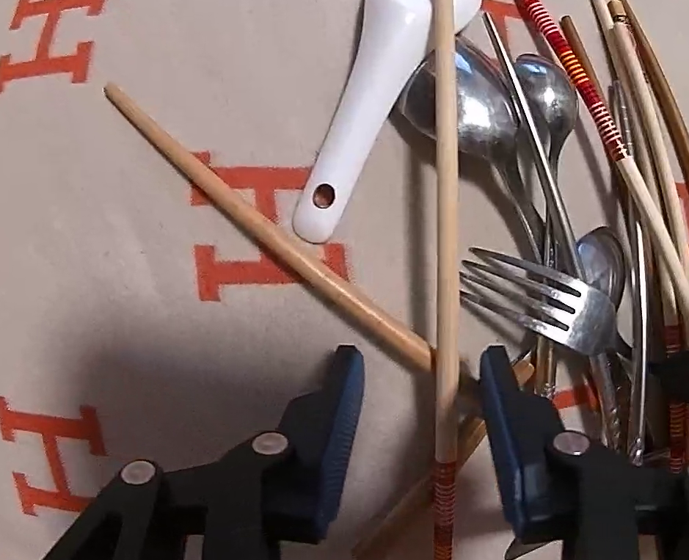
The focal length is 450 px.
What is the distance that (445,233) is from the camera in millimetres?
119

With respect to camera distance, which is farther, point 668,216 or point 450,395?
point 668,216

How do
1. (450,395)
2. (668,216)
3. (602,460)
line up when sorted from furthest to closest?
1. (668,216)
2. (450,395)
3. (602,460)

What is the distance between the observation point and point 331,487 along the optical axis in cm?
7.9

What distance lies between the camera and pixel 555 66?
13.6 centimetres

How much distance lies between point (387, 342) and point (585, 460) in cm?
7.4

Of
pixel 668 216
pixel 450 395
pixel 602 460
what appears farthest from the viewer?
pixel 668 216

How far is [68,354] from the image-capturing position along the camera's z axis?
0.125 metres

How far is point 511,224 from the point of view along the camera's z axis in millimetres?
144

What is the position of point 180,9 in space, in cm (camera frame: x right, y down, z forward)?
(-6.2, -9.1, 13.1)

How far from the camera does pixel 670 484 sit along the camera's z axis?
0.060 m

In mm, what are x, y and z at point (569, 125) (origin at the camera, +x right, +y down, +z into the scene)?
(79, -54, 139)

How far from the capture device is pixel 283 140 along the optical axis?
135 mm

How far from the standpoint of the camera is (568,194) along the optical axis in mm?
147

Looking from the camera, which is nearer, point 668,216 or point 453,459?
point 453,459

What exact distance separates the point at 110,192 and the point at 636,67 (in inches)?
8.06

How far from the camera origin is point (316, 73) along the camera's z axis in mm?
137

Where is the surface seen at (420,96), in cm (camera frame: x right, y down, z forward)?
(2.3, -5.7, 13.1)

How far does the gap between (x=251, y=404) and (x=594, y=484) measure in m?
0.099

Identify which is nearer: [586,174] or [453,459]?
[453,459]

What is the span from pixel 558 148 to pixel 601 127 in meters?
0.024

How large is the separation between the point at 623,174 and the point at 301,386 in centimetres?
13.7

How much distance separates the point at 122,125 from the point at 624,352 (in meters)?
0.192
